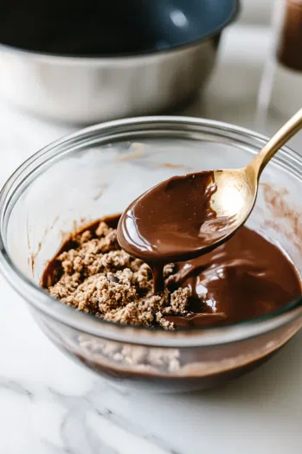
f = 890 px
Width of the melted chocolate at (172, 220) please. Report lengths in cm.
That'd be about 3.9 cm.
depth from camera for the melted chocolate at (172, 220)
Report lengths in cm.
I'd say 43.5 cm.
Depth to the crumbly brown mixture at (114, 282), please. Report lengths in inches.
About 16.8 in from the camera.
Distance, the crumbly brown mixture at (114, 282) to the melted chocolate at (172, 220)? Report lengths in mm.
Around 41 mm, point to point.
